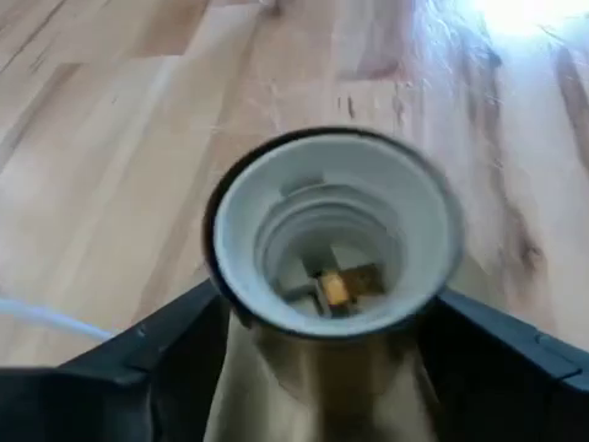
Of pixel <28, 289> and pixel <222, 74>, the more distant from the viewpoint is pixel <222, 74>.
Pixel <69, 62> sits 25.2 centimeters from the camera.
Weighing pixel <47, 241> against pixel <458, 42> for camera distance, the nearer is pixel <47, 241>.
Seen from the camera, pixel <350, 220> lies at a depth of 10.0 centimeters.
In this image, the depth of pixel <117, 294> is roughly 15.0 centimeters.
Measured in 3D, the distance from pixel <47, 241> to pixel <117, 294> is 4.9 centimeters.
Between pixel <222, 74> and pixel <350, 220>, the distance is 15.5 centimeters.
